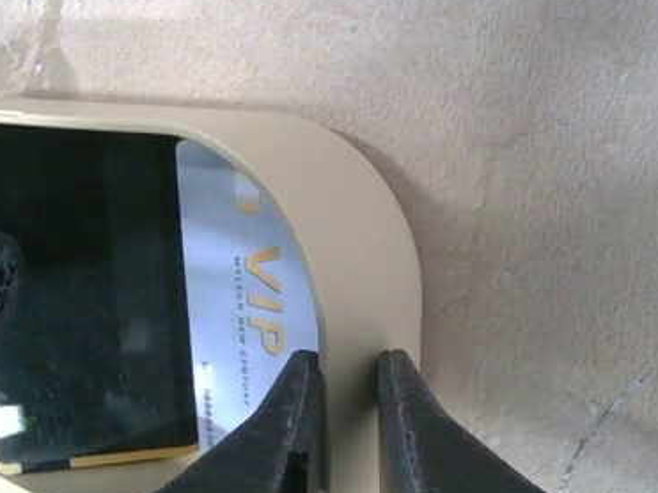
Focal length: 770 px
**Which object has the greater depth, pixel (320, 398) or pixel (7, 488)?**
Pixel (7, 488) is farther.

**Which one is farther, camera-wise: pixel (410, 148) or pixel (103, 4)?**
Pixel (103, 4) is farther.

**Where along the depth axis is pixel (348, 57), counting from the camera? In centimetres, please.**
Around 17.0 centimetres.

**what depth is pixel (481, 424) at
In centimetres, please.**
Looks like 16.6 centimetres.

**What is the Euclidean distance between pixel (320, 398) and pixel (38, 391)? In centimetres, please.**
I'd say 10.6 centimetres.

